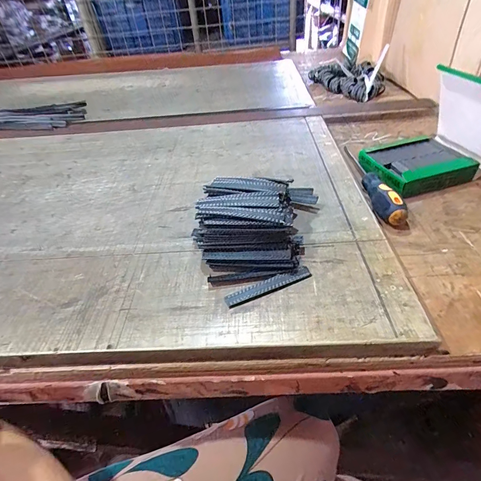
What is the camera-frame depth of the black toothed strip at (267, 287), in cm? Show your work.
Opposite edges: (225, 303), (309, 270)
Real span across the view ≈ 9.0 cm
Span in pixels = sqrt((309 - 225)^2 + (303 - 270)^2) = 90 px
Focal length ≈ 310 px
Distance from the camera = focal length * real span / span in pixels = 310 * 9.0 / 90 = 31.0 cm
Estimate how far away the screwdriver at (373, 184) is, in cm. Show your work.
Opposite edges: (343, 148), (408, 213)
Real span across the view ≈ 13.1 cm
Span in pixels = sqrt((408 - 343)^2 + (213 - 148)^2) = 92 px
Distance from the camera = focal length * real span / span in pixels = 310 * 13.1 / 92 = 44.1 cm
